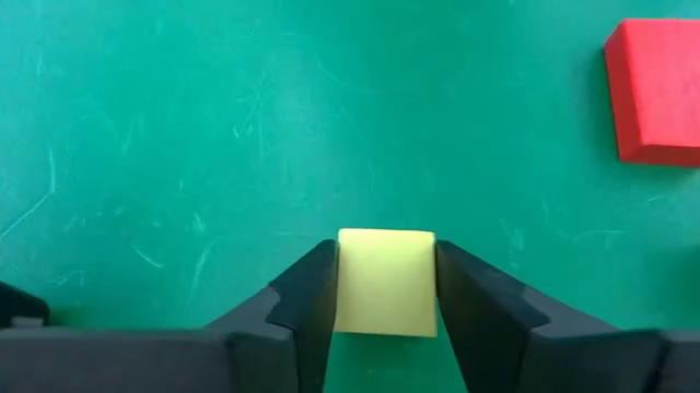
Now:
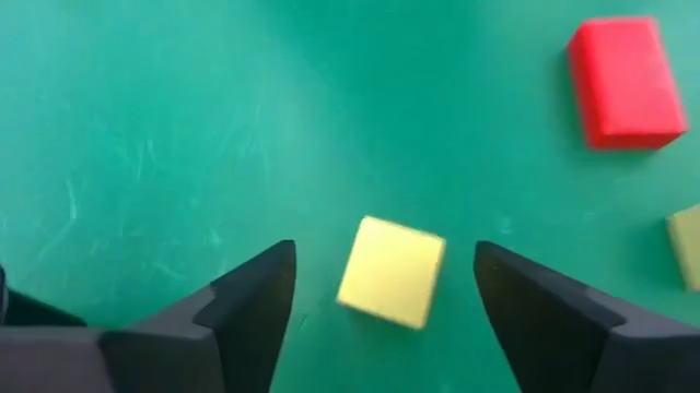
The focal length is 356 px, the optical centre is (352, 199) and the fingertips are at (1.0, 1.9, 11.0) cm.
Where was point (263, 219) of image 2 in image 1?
[251, 208]
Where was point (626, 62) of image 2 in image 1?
[671, 67]
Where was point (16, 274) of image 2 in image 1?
out of view
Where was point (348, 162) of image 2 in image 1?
[349, 153]
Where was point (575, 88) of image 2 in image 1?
[608, 94]
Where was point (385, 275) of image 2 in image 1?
[381, 283]
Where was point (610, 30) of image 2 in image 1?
[656, 29]
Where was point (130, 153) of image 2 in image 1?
[119, 127]
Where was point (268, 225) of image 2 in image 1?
[257, 215]
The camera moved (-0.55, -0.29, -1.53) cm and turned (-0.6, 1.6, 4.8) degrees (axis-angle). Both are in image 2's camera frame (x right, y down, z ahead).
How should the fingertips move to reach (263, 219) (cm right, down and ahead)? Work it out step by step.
Match in image 1: (251, 208)
Lens distortion: small
With the camera's turn undone = (251, 208) rotated by (0.6, -1.6, -4.8) degrees = (241, 213)
Shift in x = 241 - 263 = -22 px
Pixels from centre = 241 - 352 = -111 px
Depth = (focal length * move right - pixels from centre * move ahead) / shift = (356 * (-0.55) - (-111) * (-1.53)) / (-22) = (-195.8 - 169.83) / (-22) = -365.63 / (-22) = 16.6 cm
Right of the camera = (x - centre x) * depth / focal length = (263 - 352) * 16.6 / 356 = -4.2 cm
Down from the camera = (y - centre y) * depth / focal length = (219 - 199) * 16.6 / 356 = 0.9 cm
Offset = (right, down, depth) - fingertips = (-4.2, 0.9, 16.6) - (1.0, 1.9, 11.0) = (-5.2, -1.0, 5.6) cm
Between the fingers? no
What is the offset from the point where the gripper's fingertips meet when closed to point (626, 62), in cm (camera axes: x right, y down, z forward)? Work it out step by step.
Match in image 1: (671, 67)
Lens distortion: small
With the camera's turn undone = (671, 67) rotated by (0.6, -1.6, -4.8) degrees = (643, 41)
Shift in y = 41 - 62 = -21 px
Pixels from centre = 41 - 199 = -158 px
Depth = (focal length * move down - pixels from centre * move ahead) / shift = (356 * (-0.29) - (-158) * (-1.53)) / (-21) = (-103.24 - 241.74) / (-21) = -344.98 / (-21) = 16.4 cm
Right of the camera: about 12.8 cm
Down from the camera: about -6.4 cm
Offset = (right, down, depth) - fingertips = (12.8, -6.4, 16.4) - (1.0, 1.9, 11.0) = (11.8, -8.3, 5.4) cm
Between the fingers? no
